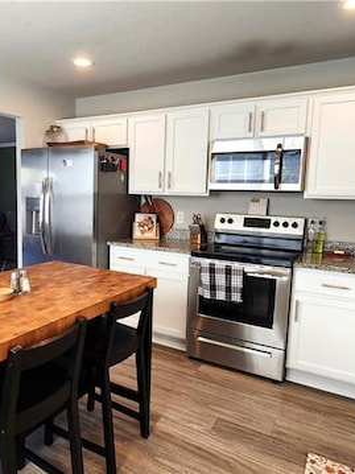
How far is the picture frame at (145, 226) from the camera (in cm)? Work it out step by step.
Opposite edges: (132, 228), (159, 228)
Physical size ≈ 28.4 cm
Size in pixels = 159 - 132 = 27 px
Focal length ≈ 360 px
Distance from the camera = focal length · physical size / size in pixels = 360 · 28.4 / 27 = 378.7 cm
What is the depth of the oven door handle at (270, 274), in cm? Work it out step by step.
Opposite edges: (245, 271), (290, 275)
Physical size ≈ 33.1 cm
Size in pixels = √((290 - 245)² + (275 - 271)²) = 45 px
Distance from the camera = focal length · physical size / size in pixels = 360 · 33.1 / 45 = 264.8 cm
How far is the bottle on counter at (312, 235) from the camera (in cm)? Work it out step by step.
Opposite edges: (315, 219), (311, 252)
Physical size ≈ 28.4 cm
Size in pixels = √((315 - 311)² + (252 - 219)²) = 33 px
Distance from the camera = focal length · physical size / size in pixels = 360 · 28.4 / 33 = 309.8 cm
